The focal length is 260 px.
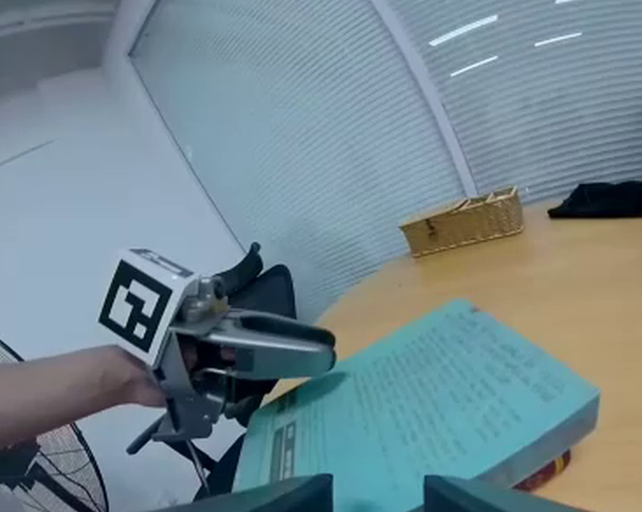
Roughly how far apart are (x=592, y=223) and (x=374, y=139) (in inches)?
26.59

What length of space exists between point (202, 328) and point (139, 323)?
0.148 ft

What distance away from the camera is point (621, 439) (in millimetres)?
78

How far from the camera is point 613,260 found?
0.249m

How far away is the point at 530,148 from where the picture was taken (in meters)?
0.626

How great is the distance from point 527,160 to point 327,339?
0.792m

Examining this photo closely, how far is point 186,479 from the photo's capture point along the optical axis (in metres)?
0.940

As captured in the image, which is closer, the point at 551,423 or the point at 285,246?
the point at 551,423

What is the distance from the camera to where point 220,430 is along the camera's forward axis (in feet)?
3.576

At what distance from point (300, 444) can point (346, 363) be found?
0.089 metres

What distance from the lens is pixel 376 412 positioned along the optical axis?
6.04 inches

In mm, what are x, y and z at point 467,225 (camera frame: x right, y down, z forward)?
(338, -89, 581)

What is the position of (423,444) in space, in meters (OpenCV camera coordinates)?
(0.053, 0.101, 0.111)

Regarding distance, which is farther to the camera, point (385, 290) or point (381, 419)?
point (385, 290)

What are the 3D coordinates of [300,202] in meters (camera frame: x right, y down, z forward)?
(-0.082, -0.215, 1.121)

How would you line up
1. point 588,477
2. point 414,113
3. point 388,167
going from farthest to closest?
1. point 388,167
2. point 414,113
3. point 588,477

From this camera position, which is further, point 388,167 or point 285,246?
point 285,246

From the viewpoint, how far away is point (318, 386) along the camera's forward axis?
22.1 centimetres

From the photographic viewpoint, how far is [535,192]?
65.1 cm

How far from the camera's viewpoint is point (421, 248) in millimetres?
687

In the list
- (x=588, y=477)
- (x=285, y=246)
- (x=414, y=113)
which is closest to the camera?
(x=588, y=477)

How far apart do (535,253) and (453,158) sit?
0.467 meters

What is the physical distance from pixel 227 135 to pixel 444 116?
2.850ft
